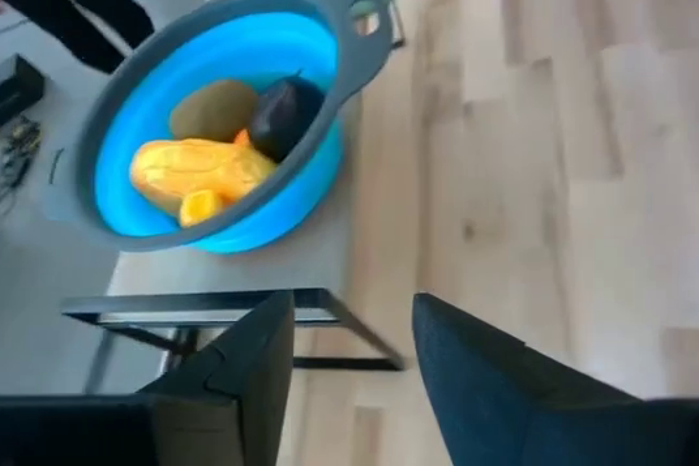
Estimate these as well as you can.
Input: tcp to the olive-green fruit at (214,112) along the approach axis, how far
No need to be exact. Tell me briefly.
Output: About 210 mm.
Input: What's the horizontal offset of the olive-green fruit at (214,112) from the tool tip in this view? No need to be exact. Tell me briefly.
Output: Best guess: 82 mm left.
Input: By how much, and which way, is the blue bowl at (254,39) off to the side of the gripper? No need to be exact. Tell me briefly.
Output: It comes to 54 mm left.
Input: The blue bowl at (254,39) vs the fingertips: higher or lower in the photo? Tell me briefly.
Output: The blue bowl at (254,39) is higher in the photo.
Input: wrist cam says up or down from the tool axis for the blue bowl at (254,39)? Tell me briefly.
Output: Needs to go up.
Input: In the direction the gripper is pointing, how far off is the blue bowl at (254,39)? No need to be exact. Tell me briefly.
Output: Roughly 232 mm ahead of the tips.
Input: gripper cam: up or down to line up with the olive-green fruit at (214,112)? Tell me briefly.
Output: That's a move up.
